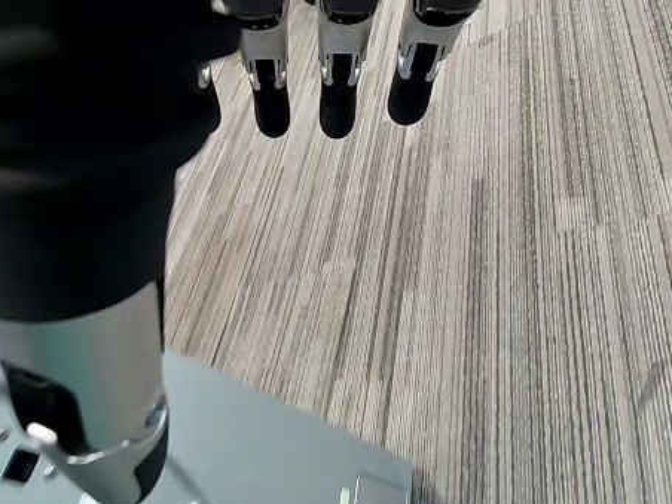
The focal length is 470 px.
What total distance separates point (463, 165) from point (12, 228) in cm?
75.0

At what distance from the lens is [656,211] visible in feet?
1.75

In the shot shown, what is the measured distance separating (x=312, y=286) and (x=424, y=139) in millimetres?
329

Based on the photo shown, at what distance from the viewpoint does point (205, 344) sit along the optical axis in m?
0.94

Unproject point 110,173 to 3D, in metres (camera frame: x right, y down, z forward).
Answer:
(-0.030, -0.011, 0.060)

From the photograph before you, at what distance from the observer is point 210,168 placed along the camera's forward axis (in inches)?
54.51

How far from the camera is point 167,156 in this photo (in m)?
0.07

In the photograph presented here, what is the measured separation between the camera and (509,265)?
61.4 centimetres

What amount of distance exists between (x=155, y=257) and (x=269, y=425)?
0.36 m

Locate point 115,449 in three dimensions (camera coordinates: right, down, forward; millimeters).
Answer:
(-44, 39, 91)

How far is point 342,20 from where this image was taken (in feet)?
0.44

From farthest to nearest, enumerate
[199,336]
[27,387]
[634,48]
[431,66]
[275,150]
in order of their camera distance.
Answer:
[275,150]
[199,336]
[634,48]
[431,66]
[27,387]

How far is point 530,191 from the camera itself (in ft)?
2.14

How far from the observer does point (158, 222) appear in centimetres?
7.3

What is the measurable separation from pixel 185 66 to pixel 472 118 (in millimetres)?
802

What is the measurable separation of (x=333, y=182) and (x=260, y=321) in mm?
316

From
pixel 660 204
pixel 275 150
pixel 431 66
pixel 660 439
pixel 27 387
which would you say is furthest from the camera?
pixel 275 150

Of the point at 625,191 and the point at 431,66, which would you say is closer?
the point at 431,66

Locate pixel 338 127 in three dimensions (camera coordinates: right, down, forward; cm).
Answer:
(0.1, -4.9, 18.2)

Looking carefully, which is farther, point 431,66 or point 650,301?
point 650,301

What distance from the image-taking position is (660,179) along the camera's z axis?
546 mm

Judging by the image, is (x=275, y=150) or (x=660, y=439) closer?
(x=660, y=439)
